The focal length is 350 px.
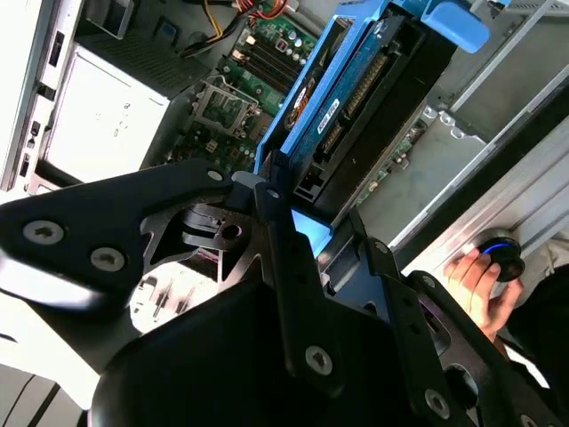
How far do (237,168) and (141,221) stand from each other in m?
0.387

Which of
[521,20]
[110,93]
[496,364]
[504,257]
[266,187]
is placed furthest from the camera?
[504,257]

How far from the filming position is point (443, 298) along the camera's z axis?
0.369 feet

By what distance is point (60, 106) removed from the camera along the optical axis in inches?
11.45

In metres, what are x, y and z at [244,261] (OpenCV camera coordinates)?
(-0.011, 0.015, 0.102)

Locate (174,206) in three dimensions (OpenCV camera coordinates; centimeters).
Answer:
(-2.8, -0.1, 9.1)

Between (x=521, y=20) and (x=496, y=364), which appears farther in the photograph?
(x=521, y=20)

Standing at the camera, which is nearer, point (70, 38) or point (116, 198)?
point (116, 198)

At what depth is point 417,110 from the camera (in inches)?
4.81

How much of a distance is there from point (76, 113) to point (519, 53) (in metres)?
0.413

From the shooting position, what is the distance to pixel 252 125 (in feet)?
1.421

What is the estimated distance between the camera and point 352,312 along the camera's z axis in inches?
3.46

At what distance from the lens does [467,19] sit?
10.5 cm

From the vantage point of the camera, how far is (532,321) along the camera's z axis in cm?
79.4

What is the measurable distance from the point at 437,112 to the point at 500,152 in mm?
58

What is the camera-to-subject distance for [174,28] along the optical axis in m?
0.393

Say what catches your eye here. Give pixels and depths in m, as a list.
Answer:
- disk [356, 99]: 0.124 m

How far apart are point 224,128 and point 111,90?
16.2cm
